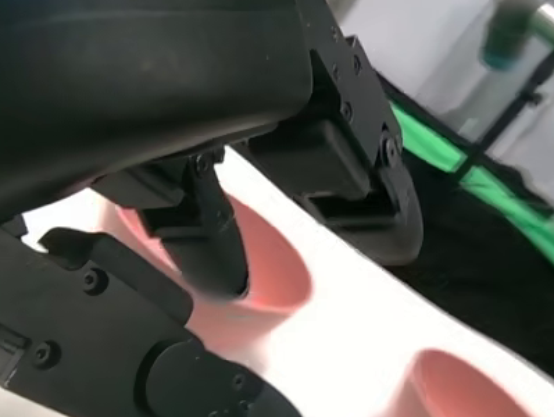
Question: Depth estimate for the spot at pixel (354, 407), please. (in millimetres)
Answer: The depth is 331 millimetres.

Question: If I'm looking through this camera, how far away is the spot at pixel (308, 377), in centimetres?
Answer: 33.1 centimetres or so.

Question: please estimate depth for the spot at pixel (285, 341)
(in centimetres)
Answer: The depth is 35.0 centimetres.

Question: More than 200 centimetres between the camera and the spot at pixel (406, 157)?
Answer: No.

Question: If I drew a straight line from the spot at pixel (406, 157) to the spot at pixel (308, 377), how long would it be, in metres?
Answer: Roughly 0.651 metres.

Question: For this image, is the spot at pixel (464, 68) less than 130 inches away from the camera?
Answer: Yes.

